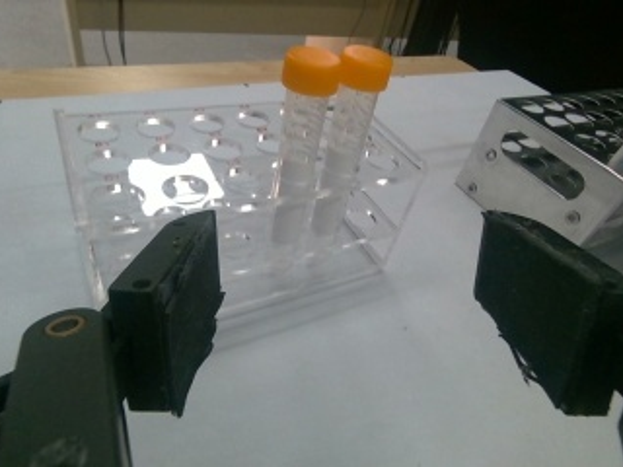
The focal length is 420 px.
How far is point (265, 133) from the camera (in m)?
0.20
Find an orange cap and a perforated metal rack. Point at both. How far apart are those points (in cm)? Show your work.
Orange cap: pixel (310, 63), depth ~ 14.4 cm
Perforated metal rack: pixel (536, 174), depth ~ 27.9 cm
Difference across the image ~ 15.4 cm
Depth difference = 27.9 - 14.4 = 13.5 cm
Total distance = sqrt(difference across the image**2 + depth difference**2) = sqrt(15.4**2 + 13.5**2) = 20.5 cm
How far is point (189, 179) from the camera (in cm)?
16.8
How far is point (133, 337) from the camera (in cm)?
6.9
